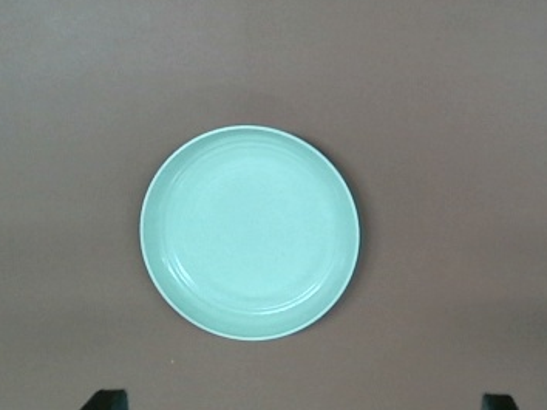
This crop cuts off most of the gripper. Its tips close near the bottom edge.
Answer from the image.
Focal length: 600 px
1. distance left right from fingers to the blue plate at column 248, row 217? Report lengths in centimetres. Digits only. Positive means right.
-8
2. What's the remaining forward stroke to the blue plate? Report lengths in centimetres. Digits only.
40
